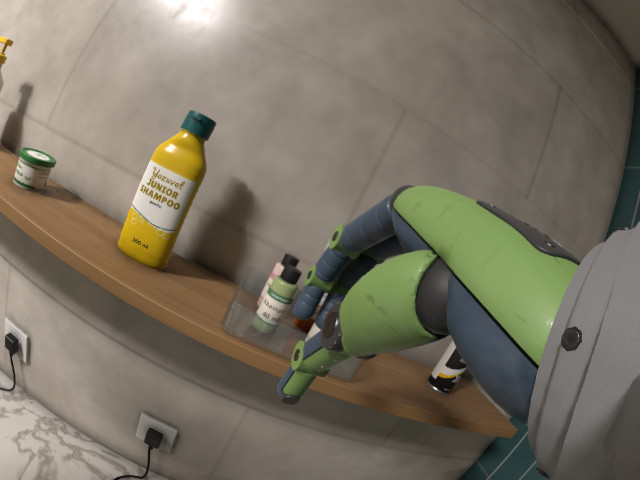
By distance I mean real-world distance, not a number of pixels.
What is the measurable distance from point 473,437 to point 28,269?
3.544 feet

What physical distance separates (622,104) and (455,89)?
2.071 feet

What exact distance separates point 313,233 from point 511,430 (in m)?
0.478

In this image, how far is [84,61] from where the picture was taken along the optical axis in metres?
0.392

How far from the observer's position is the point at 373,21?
441 millimetres

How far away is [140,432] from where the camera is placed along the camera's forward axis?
497 mm

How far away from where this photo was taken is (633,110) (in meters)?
0.524

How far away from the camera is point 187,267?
435mm

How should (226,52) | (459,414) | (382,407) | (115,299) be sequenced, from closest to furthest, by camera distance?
1. (382,407)
2. (459,414)
3. (226,52)
4. (115,299)

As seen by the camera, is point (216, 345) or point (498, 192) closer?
point (216, 345)

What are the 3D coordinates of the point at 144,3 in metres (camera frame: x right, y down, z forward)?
(-0.323, -0.435, 0.389)

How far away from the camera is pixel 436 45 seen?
0.457 metres

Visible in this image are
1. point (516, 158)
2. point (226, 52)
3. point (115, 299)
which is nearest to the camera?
point (226, 52)

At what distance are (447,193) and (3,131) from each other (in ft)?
2.625

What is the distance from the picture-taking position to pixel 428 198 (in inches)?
3.98

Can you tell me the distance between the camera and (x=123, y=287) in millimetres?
288

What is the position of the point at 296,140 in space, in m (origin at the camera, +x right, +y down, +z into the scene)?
(-0.036, -0.153, 0.460)

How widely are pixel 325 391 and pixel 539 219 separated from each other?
0.533m

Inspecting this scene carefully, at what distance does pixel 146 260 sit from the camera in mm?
354

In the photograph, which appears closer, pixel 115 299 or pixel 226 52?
pixel 226 52

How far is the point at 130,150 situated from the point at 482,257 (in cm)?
53.0

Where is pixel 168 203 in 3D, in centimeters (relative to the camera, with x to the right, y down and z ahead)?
(-18.5, -4.5, 34.7)

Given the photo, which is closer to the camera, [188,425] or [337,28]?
[337,28]
